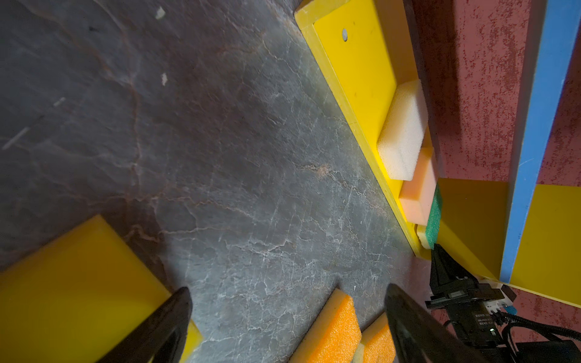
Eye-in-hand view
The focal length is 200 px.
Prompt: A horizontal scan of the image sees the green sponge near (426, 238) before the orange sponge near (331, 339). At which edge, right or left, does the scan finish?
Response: left

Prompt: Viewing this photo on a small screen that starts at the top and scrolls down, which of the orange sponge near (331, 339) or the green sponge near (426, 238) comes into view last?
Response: the orange sponge

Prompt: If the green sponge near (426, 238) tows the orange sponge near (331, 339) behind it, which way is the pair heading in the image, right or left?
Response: right

